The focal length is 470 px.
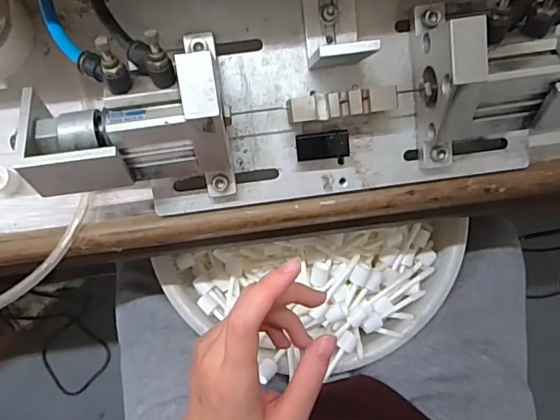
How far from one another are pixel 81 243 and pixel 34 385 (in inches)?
33.33

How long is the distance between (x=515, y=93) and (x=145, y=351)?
0.445 m

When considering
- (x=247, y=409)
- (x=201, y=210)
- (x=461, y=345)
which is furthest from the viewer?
(x=461, y=345)

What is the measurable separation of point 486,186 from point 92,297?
90.4 cm

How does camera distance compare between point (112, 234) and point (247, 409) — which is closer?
point (247, 409)

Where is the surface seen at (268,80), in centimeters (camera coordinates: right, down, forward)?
(-0.8, -9.1, 33.2)

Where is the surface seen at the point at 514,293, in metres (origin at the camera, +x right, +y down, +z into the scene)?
(0.280, 0.100, 0.561)

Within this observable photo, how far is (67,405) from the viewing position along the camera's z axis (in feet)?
3.287

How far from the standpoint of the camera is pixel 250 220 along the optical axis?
35.3cm

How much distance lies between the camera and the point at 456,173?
1.151 ft

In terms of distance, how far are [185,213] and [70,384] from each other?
2.829 feet

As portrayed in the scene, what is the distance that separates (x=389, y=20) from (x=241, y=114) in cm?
12.2

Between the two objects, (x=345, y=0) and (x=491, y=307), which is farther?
(x=491, y=307)

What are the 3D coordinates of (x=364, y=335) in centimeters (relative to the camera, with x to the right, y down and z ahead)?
(9.6, 14.3, 52.8)

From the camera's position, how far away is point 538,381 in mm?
1075

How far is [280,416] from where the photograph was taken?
0.264 meters

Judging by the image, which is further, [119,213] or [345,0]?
[119,213]

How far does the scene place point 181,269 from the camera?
54.4 cm

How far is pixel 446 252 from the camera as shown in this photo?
1.771ft

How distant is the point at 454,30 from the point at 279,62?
0.383ft

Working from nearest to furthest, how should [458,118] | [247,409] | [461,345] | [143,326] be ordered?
[247,409] < [458,118] < [461,345] < [143,326]

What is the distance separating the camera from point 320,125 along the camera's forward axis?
1.115 ft

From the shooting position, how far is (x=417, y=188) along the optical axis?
0.358m
